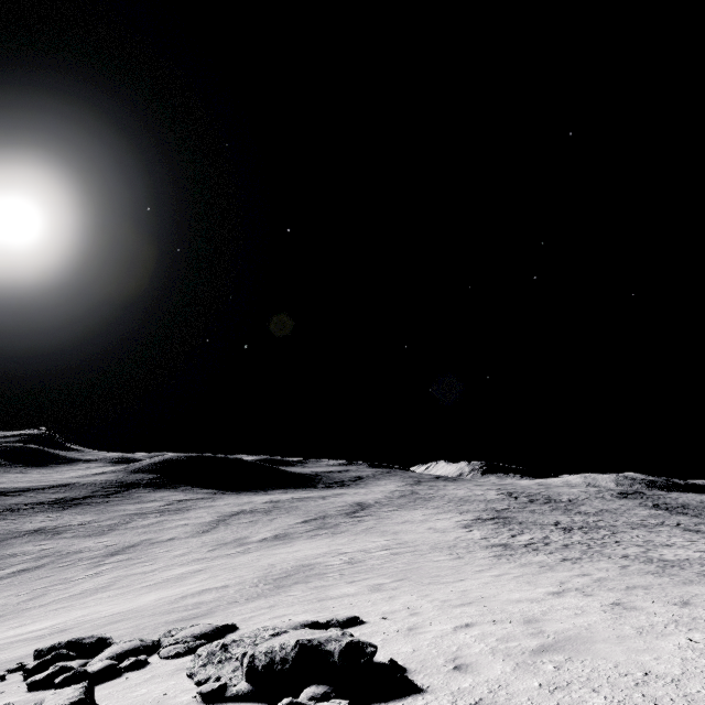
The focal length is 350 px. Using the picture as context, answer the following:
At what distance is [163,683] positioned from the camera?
5.75 metres

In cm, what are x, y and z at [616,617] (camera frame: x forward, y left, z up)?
(610, -456, -458)

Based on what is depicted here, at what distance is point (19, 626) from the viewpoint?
17.0 meters

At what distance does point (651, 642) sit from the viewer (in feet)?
15.4

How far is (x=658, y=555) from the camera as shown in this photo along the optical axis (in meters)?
16.0

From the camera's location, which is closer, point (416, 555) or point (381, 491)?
point (416, 555)

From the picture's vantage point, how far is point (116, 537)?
42.2 meters

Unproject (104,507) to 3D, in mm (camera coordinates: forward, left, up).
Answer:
(62000, 43691, -27222)

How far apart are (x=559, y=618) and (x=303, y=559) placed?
20836 mm

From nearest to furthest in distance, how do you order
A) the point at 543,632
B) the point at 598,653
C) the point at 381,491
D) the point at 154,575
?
1. the point at 598,653
2. the point at 543,632
3. the point at 154,575
4. the point at 381,491

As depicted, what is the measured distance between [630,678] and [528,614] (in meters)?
3.78

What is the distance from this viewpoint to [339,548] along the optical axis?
2706 cm

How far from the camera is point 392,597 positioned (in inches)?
416

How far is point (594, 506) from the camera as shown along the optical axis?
2073 inches

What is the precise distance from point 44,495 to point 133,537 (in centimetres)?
4450

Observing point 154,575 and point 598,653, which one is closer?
point 598,653

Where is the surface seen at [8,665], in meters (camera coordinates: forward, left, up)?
(9.84, 9.61, -8.74)

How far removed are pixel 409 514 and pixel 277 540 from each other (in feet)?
61.9

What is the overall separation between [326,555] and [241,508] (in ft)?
123

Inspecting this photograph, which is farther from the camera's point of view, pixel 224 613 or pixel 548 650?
pixel 224 613

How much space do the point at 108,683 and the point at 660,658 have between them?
28.5 feet

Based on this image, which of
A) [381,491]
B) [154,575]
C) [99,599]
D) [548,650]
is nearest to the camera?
[548,650]

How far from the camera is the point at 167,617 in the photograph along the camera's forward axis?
12.9 meters
